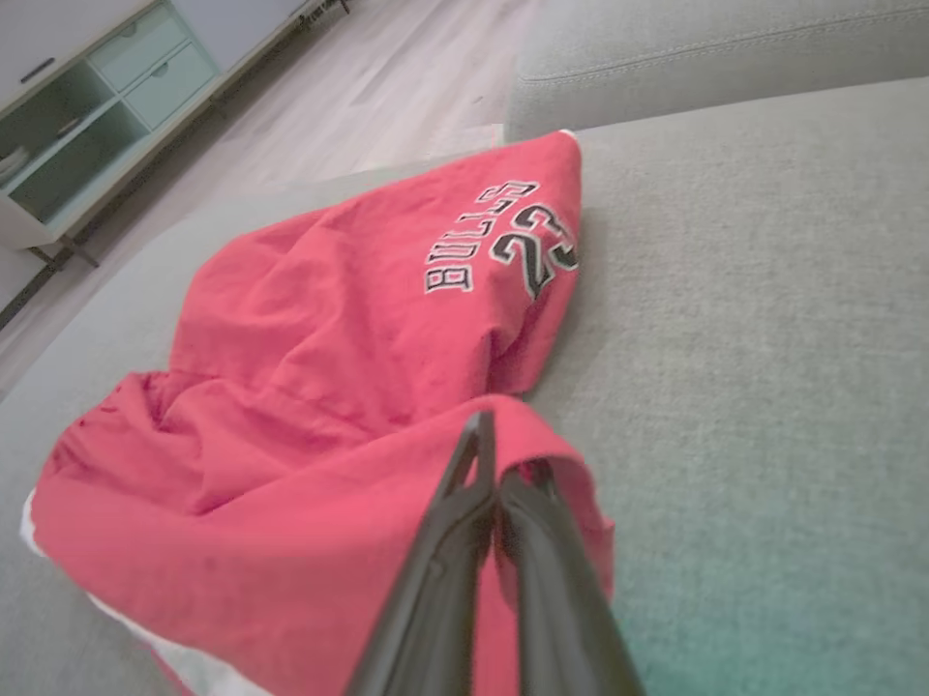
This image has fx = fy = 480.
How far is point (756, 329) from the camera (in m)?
0.163
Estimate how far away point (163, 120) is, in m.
1.809
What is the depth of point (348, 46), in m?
2.137
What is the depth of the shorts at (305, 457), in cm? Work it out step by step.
True size: about 20.1 cm
Endpoints: (41, 553), (540, 373)
Apparent size = sqrt((540 - 41)^2 + (553 - 373)^2) = 530 px
Depth = focal length * true size / apparent size = 480 * 20.1 / 530 = 18.2 cm
